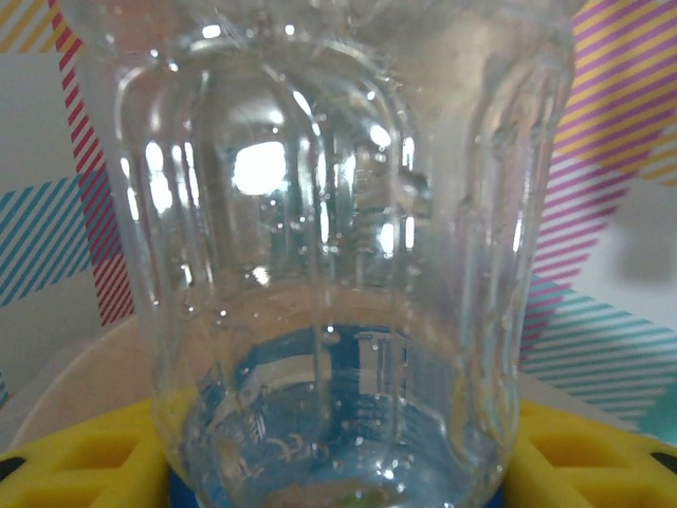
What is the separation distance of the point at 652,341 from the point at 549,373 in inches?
2.96

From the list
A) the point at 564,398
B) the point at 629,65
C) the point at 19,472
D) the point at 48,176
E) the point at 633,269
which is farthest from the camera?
the point at 564,398

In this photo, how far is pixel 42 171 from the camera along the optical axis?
293mm

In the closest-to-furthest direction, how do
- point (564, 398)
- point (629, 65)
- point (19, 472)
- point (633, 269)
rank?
1. point (19, 472)
2. point (629, 65)
3. point (633, 269)
4. point (564, 398)

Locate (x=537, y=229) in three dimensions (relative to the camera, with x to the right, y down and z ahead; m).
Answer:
(0.145, -0.019, 0.293)

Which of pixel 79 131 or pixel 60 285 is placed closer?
pixel 79 131

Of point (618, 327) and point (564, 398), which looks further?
point (564, 398)

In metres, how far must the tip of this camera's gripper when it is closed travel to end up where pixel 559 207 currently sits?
0.25

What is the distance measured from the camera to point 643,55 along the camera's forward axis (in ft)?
0.75

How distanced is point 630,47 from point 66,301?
445mm

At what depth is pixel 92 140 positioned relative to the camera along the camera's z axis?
317 millimetres

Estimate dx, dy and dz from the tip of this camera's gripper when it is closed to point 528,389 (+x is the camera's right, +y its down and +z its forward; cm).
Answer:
(16.4, 7.8, 25.3)

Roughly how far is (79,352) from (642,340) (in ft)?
1.19

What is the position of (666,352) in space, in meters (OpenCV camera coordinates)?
(0.231, 0.067, 0.284)

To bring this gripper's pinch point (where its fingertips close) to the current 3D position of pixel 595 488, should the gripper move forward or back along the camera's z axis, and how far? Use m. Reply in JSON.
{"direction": "back", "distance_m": 0.038}

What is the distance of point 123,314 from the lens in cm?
42.3

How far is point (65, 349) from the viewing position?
37.4 cm

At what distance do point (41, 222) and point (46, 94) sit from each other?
0.307ft

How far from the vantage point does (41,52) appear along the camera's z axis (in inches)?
10.28

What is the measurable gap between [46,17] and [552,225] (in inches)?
14.05

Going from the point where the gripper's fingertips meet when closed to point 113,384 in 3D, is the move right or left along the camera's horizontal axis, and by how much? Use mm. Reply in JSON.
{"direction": "left", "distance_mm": 130}

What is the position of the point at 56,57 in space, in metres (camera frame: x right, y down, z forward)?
(-0.181, -0.130, 0.270)

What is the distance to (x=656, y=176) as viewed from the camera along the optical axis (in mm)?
248

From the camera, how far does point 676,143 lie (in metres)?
0.24

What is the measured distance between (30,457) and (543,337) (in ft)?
1.11

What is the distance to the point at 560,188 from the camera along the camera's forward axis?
27.7cm

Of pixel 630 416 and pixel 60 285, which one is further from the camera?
pixel 60 285
